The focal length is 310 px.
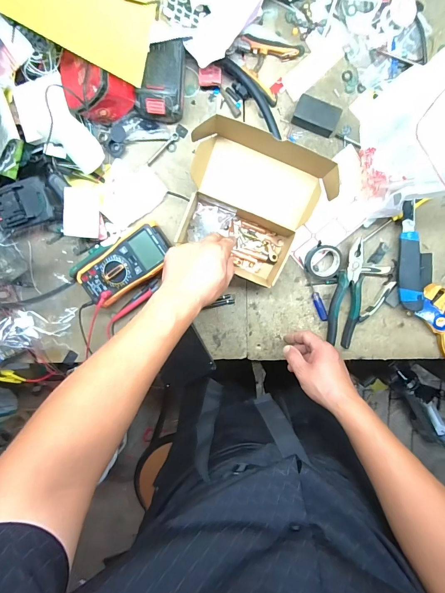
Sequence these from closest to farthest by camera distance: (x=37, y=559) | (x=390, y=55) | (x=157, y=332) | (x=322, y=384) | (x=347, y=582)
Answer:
(x=37, y=559) < (x=347, y=582) < (x=157, y=332) < (x=322, y=384) < (x=390, y=55)

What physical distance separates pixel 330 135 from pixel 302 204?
0.15 m

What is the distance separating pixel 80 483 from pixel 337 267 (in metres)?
0.48

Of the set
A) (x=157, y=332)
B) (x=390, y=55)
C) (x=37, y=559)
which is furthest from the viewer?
(x=390, y=55)

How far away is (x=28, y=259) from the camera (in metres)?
0.57

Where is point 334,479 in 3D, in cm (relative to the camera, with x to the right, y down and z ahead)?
(14.6, 23.9, 39.9)

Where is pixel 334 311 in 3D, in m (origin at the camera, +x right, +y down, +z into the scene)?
(0.202, 0.027, 0.553)

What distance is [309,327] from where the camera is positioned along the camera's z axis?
0.58m

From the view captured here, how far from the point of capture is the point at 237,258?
565 millimetres

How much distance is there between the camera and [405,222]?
20.72 inches

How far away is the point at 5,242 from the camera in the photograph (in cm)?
49.4

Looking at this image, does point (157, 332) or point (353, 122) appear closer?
point (157, 332)

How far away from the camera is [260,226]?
0.54m

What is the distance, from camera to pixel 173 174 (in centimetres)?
55.4

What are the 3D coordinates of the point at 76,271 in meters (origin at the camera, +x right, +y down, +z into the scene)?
(-0.265, -0.045, 0.555)

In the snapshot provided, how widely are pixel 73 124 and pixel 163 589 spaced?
58.6 cm

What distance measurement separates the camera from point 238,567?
9.33 inches

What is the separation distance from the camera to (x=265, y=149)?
0.43 metres

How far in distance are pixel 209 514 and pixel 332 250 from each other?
1.436 ft

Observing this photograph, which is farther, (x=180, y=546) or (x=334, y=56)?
(x=334, y=56)

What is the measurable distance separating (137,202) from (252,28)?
34.5 centimetres

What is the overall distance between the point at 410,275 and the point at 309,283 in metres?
0.17
